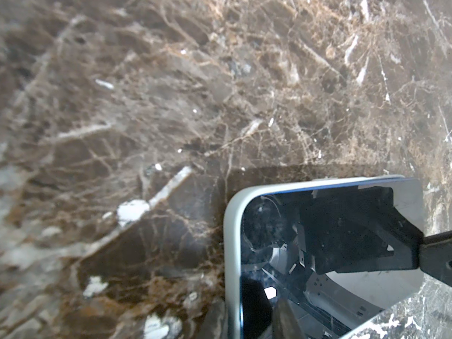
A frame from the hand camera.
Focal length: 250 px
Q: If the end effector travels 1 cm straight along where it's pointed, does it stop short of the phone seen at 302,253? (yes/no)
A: Yes
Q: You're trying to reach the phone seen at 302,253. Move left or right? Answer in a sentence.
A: That's right.
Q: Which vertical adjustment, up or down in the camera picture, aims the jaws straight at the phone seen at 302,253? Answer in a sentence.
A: Camera frame says up.
